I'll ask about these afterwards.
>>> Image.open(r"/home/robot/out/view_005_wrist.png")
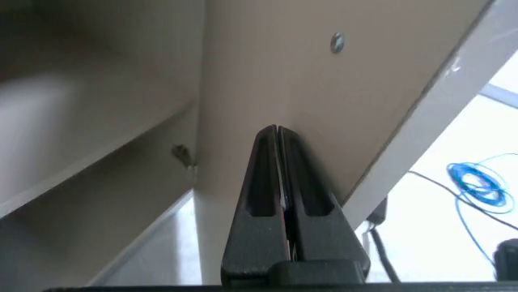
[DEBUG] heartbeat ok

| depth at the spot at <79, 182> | 59.6 centimetres |
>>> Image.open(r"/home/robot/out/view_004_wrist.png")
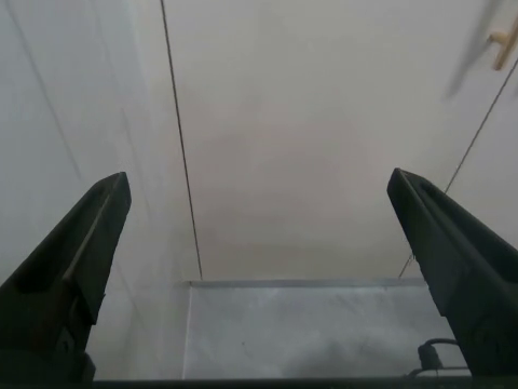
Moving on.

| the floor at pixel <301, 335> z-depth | 76.4 centimetres |
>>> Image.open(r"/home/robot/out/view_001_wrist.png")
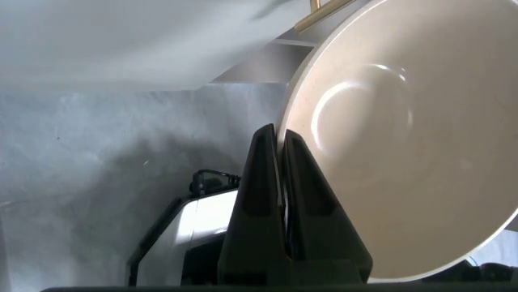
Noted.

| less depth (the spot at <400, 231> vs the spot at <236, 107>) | the spot at <400, 231> |
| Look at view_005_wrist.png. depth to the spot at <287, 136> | 12.4 centimetres |
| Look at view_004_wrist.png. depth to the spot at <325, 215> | 59.2 centimetres |
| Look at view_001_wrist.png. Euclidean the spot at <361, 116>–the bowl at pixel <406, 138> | 3.5 centimetres |
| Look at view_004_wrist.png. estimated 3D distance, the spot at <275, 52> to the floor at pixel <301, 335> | 59.5 centimetres |
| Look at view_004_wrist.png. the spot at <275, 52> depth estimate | 40.3 centimetres |
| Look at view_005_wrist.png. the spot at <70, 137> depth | 34.4 centimetres |
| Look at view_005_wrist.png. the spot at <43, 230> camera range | 51.0 centimetres |
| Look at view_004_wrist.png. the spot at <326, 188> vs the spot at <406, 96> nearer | the spot at <406, 96> |
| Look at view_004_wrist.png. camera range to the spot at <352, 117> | 46.4 centimetres |
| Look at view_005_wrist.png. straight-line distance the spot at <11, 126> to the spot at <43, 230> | 28.2 centimetres |
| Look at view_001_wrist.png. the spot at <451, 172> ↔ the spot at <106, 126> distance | 70.0 centimetres |
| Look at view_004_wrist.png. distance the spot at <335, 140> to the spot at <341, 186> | 8.8 centimetres |
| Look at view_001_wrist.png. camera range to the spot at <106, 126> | 65.1 centimetres |
